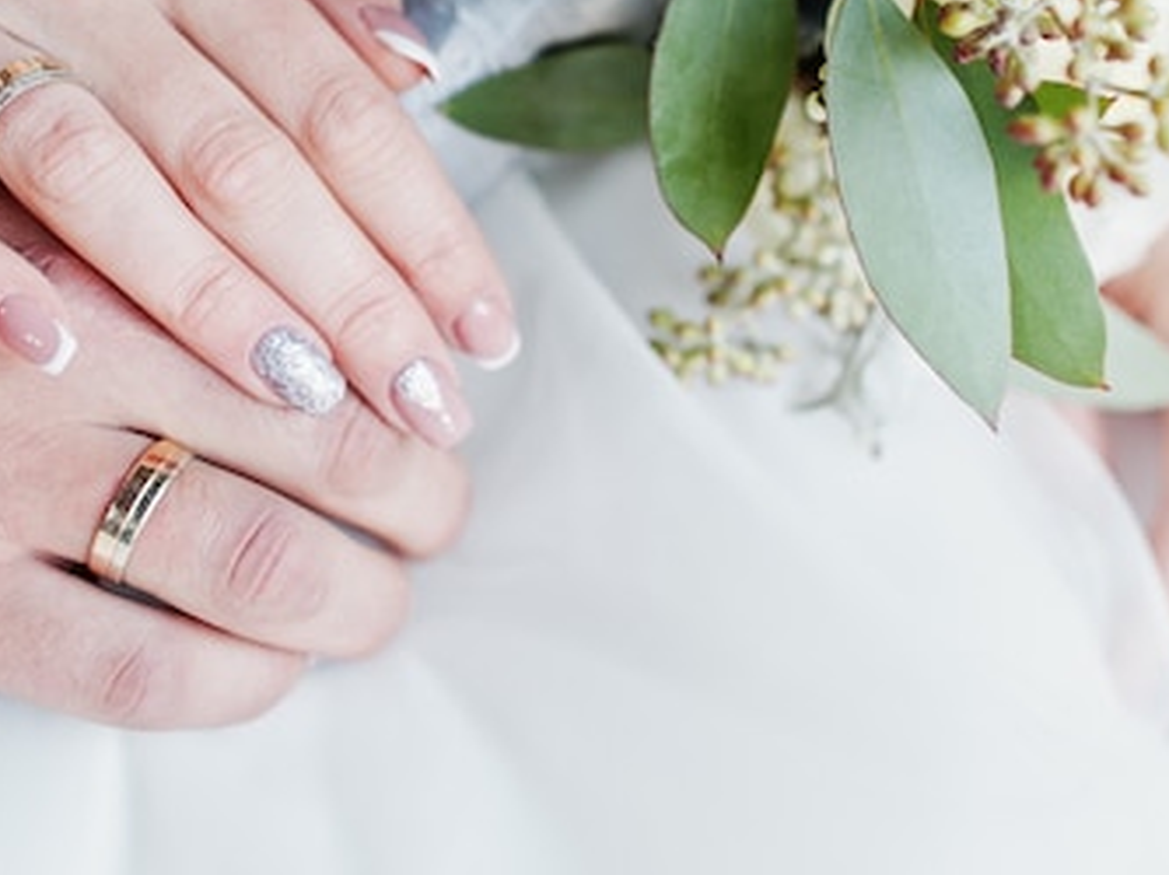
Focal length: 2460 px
Is distance camera to the gold wedding ring seen at x=134, y=509 smaller than 900 mm? Yes or no?
yes

Give me the depth of the surface at x=1048, y=495. [millimetres] Just the number.
422

Could you estimate how far the surface at x=411, y=484 is from the camera, in millimetres? Just the number.
385

If I drew a straight line from the gold wedding ring seen at x=134, y=509 to the surface at x=729, y=334, how long would it be, in millimetres? Just the number.
104

Length of the straight line joining the surface at x=1048, y=495 and the surface at x=512, y=519, in millimetres? Just the number.
95

Looking at this photo, what's the depth of the surface at x=512, y=519, in millimetres? Just the number.
397

